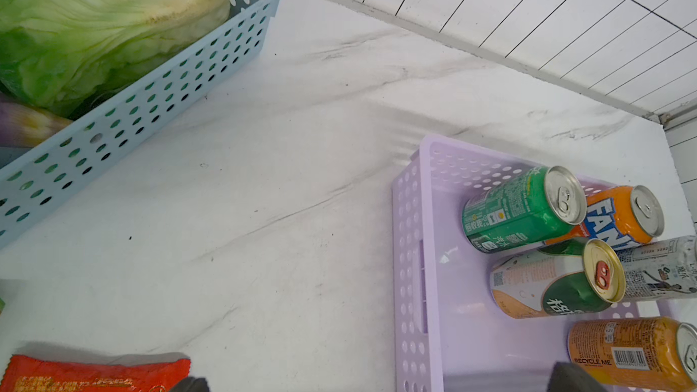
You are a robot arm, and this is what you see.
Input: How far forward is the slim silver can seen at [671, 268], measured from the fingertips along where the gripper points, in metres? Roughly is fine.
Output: Around 0.20m to go.
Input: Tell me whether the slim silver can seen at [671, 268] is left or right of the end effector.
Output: Should be right.
